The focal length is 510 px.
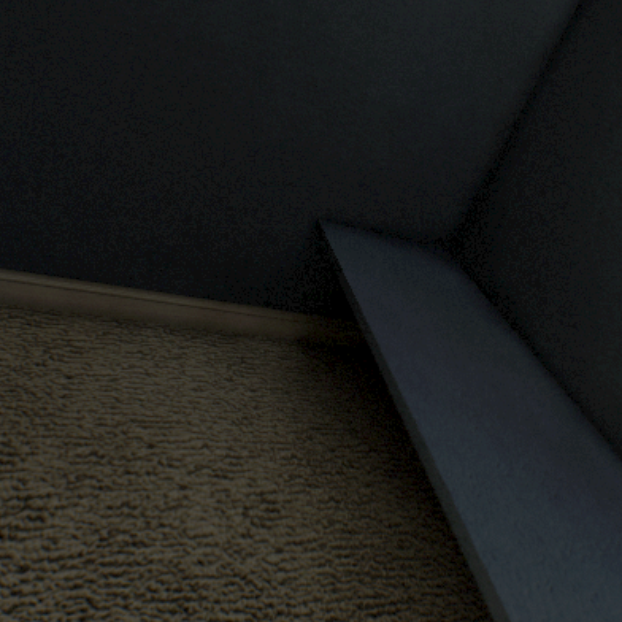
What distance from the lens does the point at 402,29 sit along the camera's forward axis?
835 mm

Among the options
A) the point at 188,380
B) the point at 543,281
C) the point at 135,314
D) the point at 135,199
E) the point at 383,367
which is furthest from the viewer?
the point at 135,314

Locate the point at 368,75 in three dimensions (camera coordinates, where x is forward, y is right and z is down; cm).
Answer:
(87, 11, -43)

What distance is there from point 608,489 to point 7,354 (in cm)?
94

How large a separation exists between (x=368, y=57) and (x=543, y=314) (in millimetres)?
555

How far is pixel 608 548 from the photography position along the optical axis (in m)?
0.57

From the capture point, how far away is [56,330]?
1005mm

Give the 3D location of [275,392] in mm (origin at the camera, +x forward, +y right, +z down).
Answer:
(1062, -65, 157)

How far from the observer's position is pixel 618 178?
750 millimetres

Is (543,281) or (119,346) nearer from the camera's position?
(543,281)

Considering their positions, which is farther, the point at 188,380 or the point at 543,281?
the point at 188,380

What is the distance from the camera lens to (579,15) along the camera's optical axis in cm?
85

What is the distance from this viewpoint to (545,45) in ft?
2.95

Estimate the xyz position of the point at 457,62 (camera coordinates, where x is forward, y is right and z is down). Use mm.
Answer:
(889, 279, -471)

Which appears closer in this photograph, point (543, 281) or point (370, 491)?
point (543, 281)

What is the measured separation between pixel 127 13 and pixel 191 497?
28.9 inches

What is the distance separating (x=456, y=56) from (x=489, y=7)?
0.33 feet

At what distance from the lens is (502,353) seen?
2.77ft

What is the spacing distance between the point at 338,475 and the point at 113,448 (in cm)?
37

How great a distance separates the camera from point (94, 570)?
708 millimetres

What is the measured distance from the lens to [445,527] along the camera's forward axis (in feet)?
3.05

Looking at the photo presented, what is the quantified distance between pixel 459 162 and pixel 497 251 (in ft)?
0.68

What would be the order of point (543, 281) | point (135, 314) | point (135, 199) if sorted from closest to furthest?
point (543, 281) < point (135, 199) < point (135, 314)
